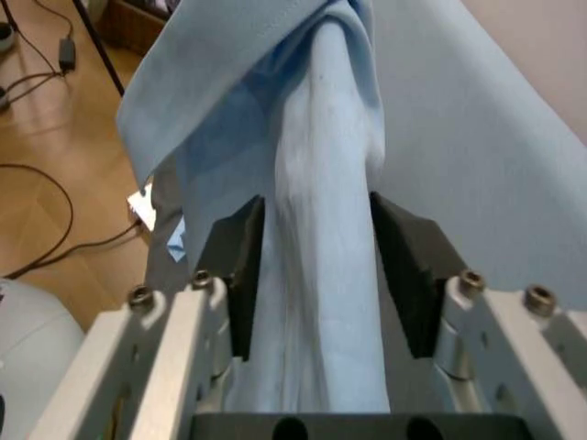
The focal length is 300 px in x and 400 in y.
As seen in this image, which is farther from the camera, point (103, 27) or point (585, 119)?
point (103, 27)

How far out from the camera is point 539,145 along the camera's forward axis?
0.52 meters

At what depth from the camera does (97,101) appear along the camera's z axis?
3.757 ft

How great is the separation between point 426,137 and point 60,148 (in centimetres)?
114.9

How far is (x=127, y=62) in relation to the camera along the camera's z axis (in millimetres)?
1330

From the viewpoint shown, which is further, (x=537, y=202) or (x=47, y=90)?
(x=47, y=90)

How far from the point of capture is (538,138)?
525mm

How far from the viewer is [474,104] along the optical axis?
62.9cm

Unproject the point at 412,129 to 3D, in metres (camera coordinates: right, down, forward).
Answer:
(0.329, -0.186, 0.800)

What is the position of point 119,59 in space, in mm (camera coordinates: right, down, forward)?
(-765, -546, 1324)

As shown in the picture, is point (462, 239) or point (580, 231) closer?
point (580, 231)

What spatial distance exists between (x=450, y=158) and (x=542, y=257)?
245 millimetres

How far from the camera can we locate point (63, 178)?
37.30 inches

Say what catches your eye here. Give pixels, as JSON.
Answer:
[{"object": "bunched cloth", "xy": [320, 238]}]

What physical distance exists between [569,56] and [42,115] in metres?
1.48

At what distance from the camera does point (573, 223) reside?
468 mm

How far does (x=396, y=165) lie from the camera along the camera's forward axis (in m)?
0.84

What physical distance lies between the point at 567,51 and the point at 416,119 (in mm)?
296
